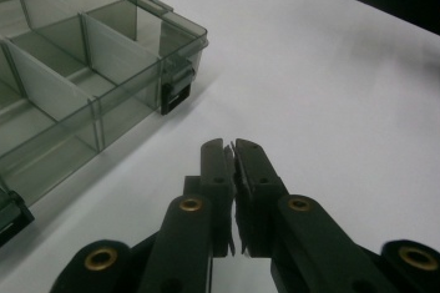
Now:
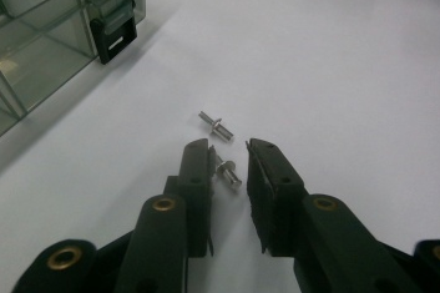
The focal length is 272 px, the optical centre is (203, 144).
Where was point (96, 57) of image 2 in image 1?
[157, 109]
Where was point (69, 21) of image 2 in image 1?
[149, 85]
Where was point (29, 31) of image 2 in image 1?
[126, 93]
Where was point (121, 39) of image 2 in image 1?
[177, 96]
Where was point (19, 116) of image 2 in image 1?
[99, 150]
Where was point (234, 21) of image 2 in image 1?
[265, 89]
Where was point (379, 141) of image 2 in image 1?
[380, 203]
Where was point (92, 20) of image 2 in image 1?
[165, 84]
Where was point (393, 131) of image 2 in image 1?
[391, 196]
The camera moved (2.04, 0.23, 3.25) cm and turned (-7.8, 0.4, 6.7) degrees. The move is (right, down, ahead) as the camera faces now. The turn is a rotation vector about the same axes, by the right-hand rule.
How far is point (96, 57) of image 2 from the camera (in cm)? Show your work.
Same point in image 1: (157, 109)
Lens distortion: small
Corrected for the turn = (157, 109) rotated by (7.8, -0.4, -6.7) degrees = (148, 76)
Parallax in x = 148 − 96 = 52 px
Pixels from centre = 148 − 203 = -55 px
Depth = (focal length × move right − pixels from centre × move ahead) ÷ parallax = (272 × 2.04 − (-55) × 3.25) ÷ 52 = (554.88 − (-178.75)) ÷ 52 = 733.63 ÷ 52 = 14.1 cm
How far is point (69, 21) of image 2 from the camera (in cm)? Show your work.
Same point in image 1: (149, 85)
Lens distortion: small
Corrected for the turn = (149, 85) rotated by (7.8, -0.4, -6.7) degrees = (136, 52)
Parallax in x = 136 − 69 = 67 px
Pixels from centre = 136 − 203 = -67 px
Depth = (focal length × move right − pixels from centre × move ahead) ÷ parallax = (272 × 2.04 − (-67) × 3.25) ÷ 67 = (554.88 − (-217.75)) ÷ 67 = 772.63 ÷ 67 = 11.5 cm
